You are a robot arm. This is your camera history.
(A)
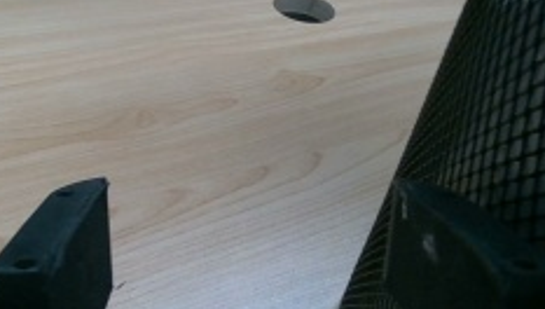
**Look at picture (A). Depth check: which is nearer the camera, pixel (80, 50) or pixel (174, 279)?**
pixel (174, 279)

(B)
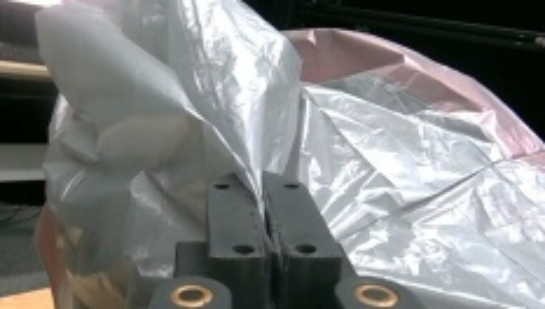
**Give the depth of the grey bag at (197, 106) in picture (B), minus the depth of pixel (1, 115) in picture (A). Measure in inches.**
-4.9 inches

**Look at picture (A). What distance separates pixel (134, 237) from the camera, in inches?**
roughly 8.6 inches

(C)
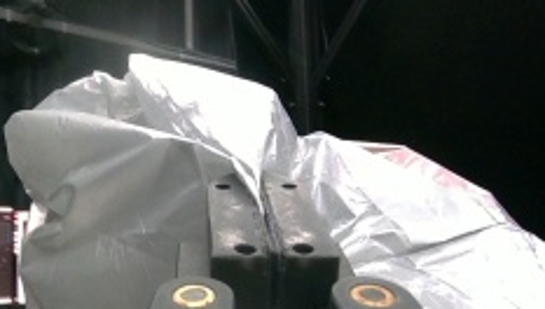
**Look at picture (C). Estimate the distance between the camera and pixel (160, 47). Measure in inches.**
roughly 95.3 inches

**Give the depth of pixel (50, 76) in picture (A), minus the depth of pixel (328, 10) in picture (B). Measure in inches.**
-47.2 inches

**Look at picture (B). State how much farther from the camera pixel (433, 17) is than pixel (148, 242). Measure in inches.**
roughly 46.8 inches

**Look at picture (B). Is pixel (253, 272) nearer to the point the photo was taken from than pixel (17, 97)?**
yes

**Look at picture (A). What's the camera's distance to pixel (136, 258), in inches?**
roughly 8.3 inches

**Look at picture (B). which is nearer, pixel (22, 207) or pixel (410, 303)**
pixel (410, 303)

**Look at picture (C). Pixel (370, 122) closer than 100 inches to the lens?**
yes

